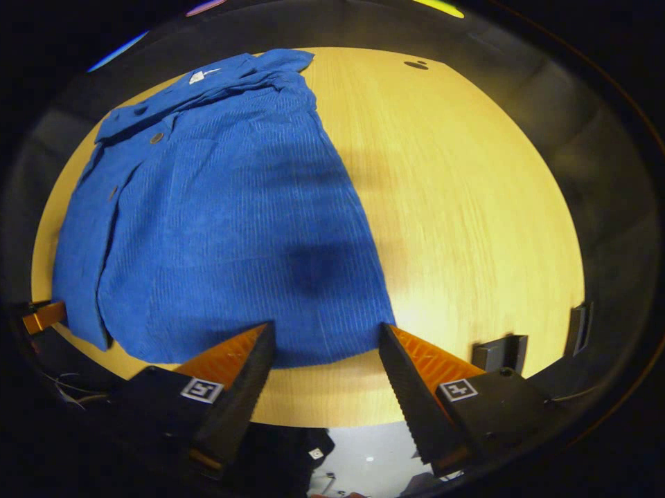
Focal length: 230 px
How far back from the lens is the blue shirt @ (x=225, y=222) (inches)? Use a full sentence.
From where the picture was taken, the blue shirt @ (x=225, y=222) is about 6.3 in away.
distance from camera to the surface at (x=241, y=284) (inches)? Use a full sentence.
The distance between the lens and the surface at (x=241, y=284) is 5.8 in.
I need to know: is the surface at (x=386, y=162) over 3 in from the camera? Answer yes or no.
yes
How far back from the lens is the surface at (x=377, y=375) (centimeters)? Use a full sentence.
The distance from the camera to the surface at (x=377, y=375) is 14.0 cm.
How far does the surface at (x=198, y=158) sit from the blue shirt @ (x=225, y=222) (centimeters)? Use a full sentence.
A straight line from the blue shirt @ (x=225, y=222) to the surface at (x=198, y=158) would be 10.0 cm long.
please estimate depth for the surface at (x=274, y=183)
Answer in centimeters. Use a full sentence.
The estimated depth of the surface at (x=274, y=183) from the camera is 17.2 cm.
